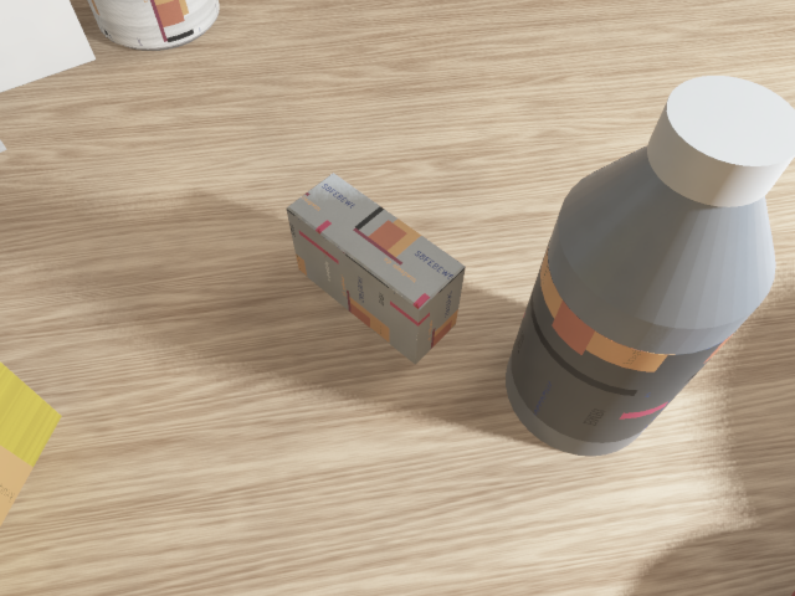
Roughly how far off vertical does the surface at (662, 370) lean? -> 0°
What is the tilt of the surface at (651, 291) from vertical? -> 31°
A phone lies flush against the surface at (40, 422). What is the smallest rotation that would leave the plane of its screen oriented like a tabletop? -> 90°
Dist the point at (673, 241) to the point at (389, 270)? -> 10.9 centimetres
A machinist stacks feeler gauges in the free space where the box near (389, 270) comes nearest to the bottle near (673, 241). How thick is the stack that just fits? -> 2.7 centimetres
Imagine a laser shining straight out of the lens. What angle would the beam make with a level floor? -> 57°
